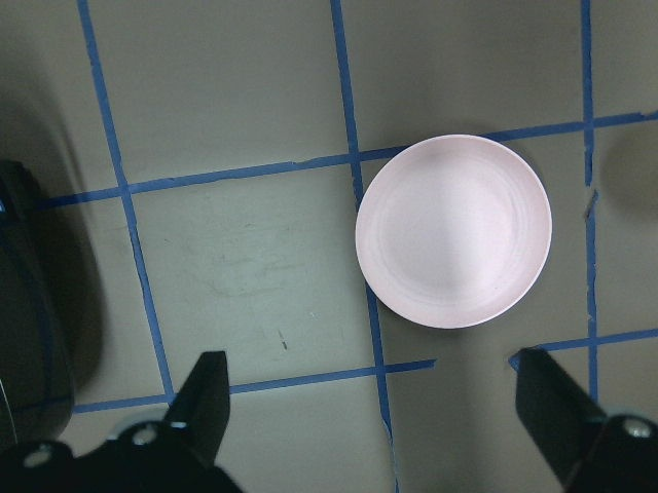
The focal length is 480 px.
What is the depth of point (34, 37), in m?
0.464
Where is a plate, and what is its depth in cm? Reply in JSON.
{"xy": [455, 225], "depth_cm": 50.6}
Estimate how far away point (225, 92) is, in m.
0.478
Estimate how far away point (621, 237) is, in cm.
51.4
